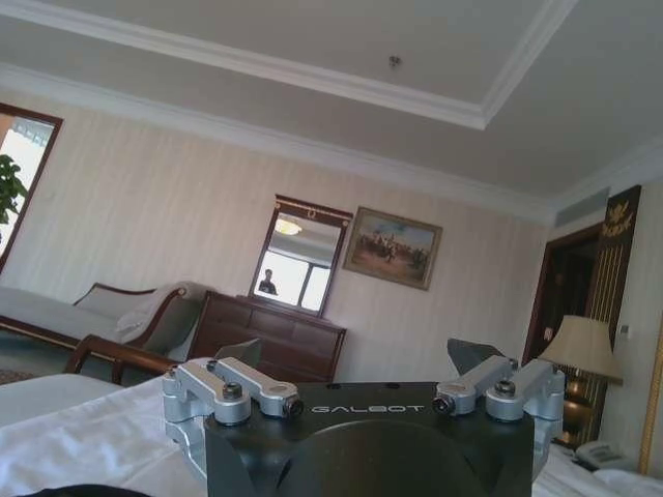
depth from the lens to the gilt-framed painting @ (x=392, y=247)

About 3.69 m

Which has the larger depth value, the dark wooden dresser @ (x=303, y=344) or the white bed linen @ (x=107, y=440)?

The dark wooden dresser

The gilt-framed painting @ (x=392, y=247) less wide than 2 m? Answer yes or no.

Yes

